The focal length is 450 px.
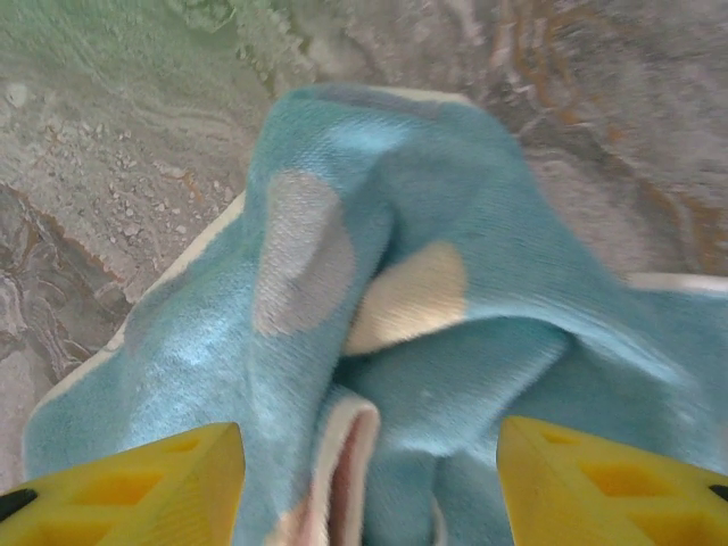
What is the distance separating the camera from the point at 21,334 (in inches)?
7.42

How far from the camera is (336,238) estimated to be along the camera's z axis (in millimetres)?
128

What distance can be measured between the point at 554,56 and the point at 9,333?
243 millimetres

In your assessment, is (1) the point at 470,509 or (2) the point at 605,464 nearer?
(2) the point at 605,464

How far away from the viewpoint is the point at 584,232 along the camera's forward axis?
147 millimetres

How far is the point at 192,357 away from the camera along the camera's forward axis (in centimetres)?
14.8

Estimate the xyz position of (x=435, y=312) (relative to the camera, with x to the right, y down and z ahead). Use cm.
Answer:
(1.9, 1.1, 12.3)

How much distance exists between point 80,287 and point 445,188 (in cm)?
15.4

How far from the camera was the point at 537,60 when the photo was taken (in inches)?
5.91

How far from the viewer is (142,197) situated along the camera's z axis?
178 mm

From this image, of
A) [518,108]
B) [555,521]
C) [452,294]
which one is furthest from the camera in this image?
[518,108]

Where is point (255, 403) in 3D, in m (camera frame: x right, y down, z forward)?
(-0.032, 0.037, 0.128)

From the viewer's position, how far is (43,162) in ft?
0.61

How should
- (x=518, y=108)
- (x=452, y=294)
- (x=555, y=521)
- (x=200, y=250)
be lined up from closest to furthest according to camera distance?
(x=555, y=521) < (x=452, y=294) < (x=518, y=108) < (x=200, y=250)

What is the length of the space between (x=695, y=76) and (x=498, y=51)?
0.06 metres

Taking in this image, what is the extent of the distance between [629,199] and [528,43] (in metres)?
0.06

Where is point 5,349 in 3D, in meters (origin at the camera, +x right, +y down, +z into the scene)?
(-0.156, 0.033, 0.190)

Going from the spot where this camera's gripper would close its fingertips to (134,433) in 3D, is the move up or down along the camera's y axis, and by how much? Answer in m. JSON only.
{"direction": "down", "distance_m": 0.019}

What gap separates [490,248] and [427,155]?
35 mm

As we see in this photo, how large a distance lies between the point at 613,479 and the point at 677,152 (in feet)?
0.38

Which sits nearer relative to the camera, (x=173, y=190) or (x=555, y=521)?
(x=555, y=521)

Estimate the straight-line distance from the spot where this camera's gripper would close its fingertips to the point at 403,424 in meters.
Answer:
0.04

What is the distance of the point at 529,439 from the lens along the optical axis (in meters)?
0.08

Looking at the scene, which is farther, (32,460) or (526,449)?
(32,460)

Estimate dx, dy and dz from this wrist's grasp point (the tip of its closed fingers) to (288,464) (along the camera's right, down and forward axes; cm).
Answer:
(-2.3, 1.8, 3.1)

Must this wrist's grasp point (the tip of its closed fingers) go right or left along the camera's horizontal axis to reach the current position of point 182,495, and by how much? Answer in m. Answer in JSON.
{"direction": "left", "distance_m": 0.029}

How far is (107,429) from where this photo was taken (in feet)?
0.53
